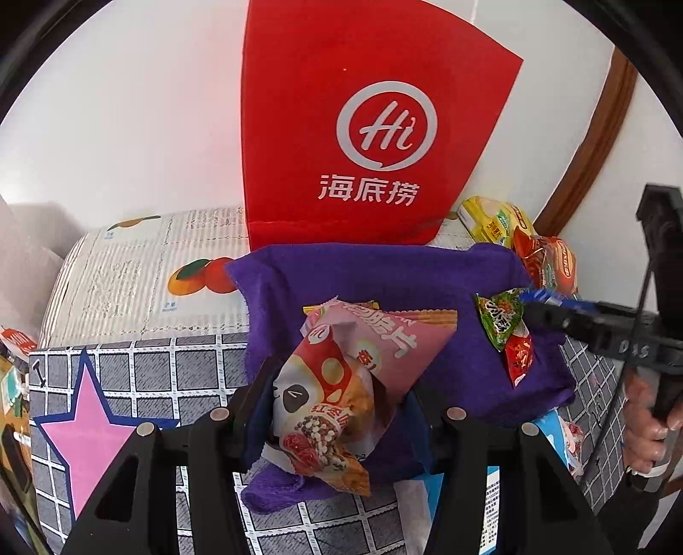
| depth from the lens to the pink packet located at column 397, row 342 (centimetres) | 9.4 |
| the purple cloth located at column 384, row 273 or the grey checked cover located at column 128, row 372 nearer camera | grey checked cover |
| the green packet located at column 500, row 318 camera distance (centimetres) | 24.5 |
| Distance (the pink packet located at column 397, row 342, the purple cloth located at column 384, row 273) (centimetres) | 18.0 |
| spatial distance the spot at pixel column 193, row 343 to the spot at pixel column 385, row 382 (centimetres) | 17.9 |
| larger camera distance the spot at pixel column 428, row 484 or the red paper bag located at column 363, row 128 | red paper bag located at column 363, row 128 |
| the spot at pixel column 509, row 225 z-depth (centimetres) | 33.4 |
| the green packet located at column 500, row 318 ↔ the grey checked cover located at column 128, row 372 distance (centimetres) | 36.9 |
